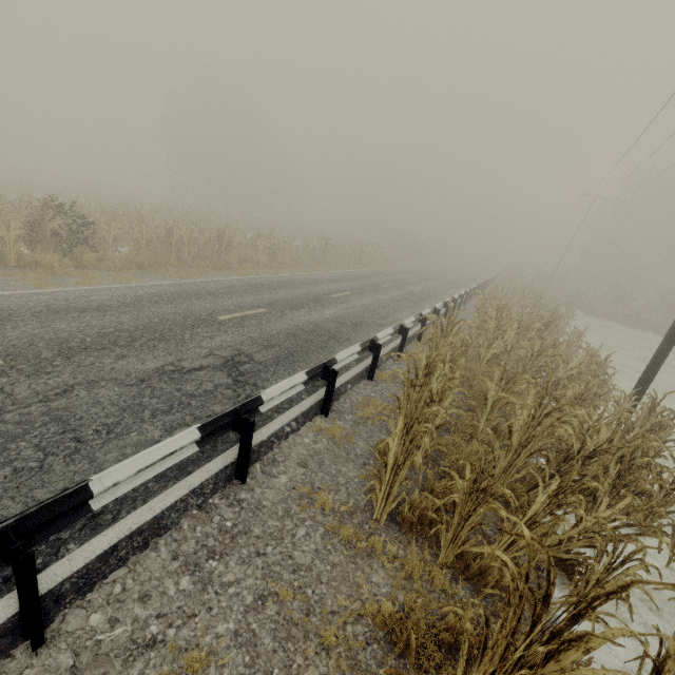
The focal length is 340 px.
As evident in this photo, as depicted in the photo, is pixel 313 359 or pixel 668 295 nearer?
pixel 313 359

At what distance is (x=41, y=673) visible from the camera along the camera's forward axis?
2.22 meters

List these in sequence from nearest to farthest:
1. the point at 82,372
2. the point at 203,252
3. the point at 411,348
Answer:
the point at 82,372, the point at 411,348, the point at 203,252

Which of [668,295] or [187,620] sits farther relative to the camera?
[668,295]

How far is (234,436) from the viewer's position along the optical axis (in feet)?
15.1

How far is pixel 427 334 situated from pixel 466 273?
3277cm

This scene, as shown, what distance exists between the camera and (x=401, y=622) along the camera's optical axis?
284cm

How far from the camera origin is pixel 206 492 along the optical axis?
12.3 feet

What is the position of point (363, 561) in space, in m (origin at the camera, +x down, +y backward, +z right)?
(2.30, -3.47, 0.27)

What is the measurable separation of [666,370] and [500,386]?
781 inches

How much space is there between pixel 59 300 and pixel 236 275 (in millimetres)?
7605

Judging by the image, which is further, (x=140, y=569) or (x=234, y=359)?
(x=234, y=359)

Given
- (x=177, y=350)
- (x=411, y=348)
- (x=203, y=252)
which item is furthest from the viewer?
(x=203, y=252)

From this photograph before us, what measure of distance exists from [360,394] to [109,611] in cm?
481

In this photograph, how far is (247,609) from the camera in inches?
112

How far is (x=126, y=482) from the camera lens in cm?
292

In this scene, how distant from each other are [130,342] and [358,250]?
23.9m

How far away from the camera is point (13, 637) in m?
2.31

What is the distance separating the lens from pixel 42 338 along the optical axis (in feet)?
18.9

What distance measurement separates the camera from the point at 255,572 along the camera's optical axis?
3145mm

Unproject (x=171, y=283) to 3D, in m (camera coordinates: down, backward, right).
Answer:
(-1.76, -10.93, -5.38)
